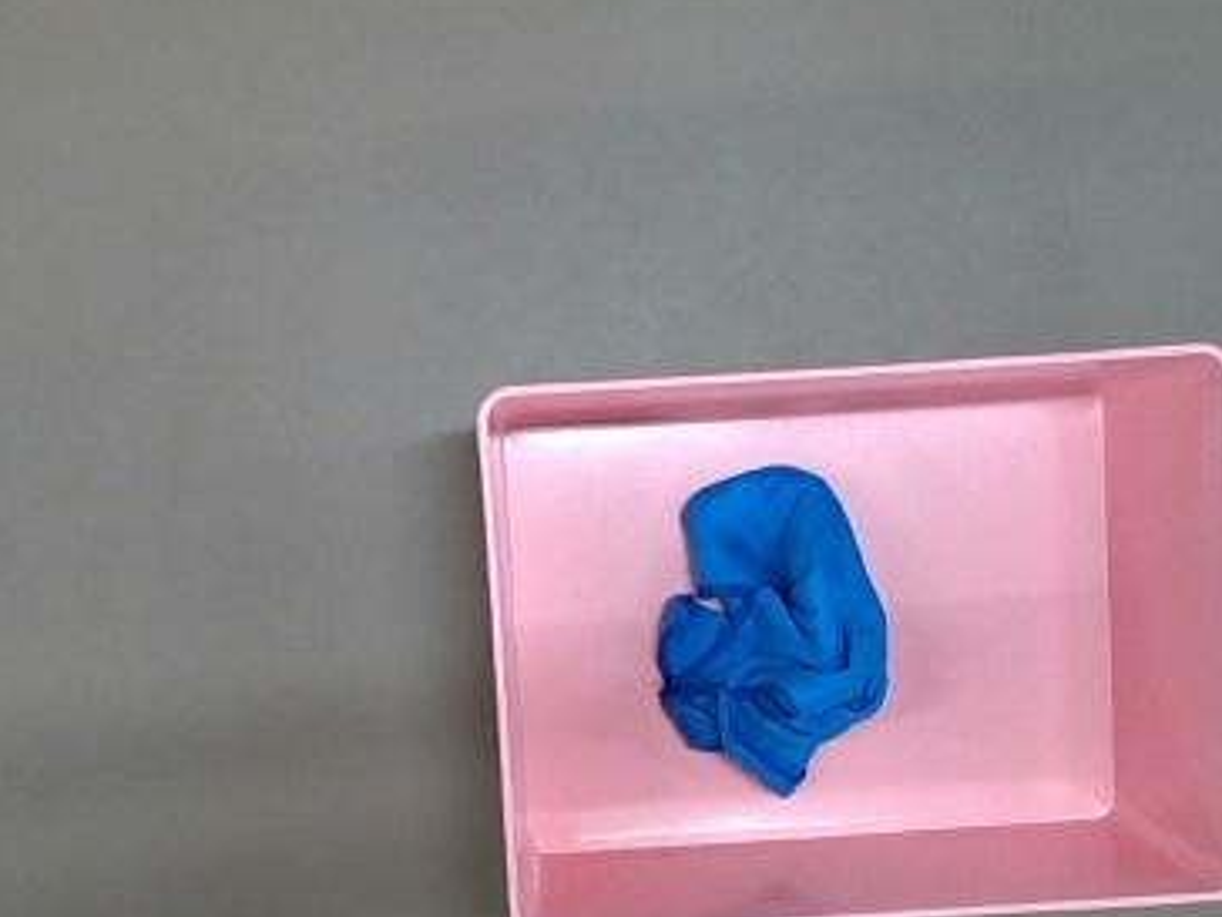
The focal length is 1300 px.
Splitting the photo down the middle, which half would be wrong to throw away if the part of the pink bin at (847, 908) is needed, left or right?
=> Right
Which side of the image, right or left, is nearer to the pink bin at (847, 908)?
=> Right
